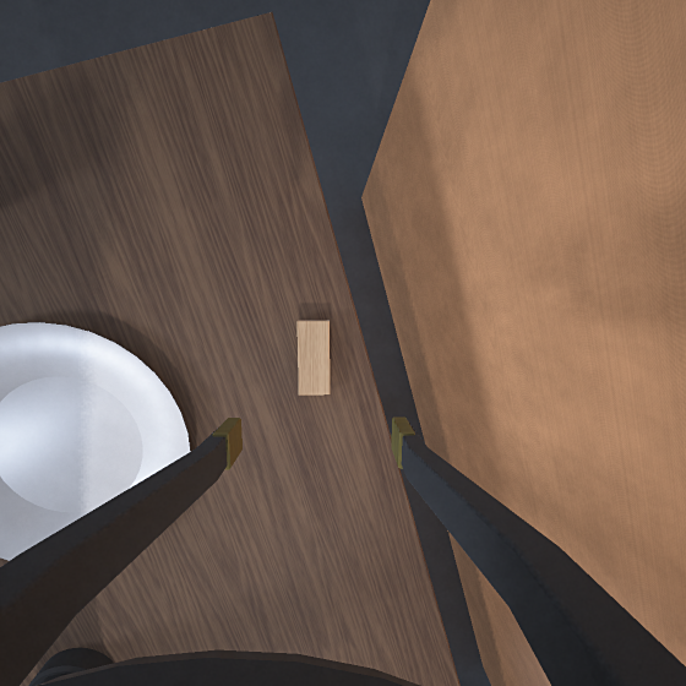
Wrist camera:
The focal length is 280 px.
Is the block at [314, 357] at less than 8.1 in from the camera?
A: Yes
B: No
B
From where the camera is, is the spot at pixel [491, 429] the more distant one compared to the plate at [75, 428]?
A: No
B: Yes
B
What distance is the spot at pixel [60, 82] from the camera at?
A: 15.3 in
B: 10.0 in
B
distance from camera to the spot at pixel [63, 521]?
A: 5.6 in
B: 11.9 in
B
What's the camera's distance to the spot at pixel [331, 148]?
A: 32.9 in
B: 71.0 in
A
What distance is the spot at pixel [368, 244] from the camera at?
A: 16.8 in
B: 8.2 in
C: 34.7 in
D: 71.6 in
C
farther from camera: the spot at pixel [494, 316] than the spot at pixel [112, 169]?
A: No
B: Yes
B
